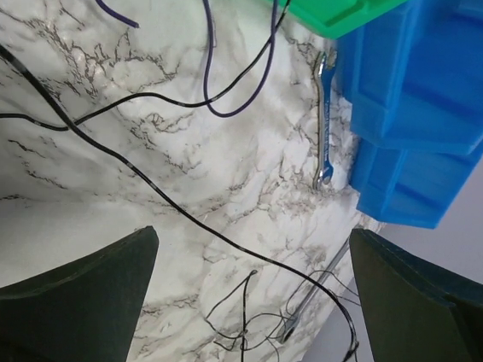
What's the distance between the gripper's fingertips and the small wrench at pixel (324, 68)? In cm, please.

approx 15.4 centimetres

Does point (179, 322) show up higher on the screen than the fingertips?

no

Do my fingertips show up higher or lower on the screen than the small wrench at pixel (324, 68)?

lower

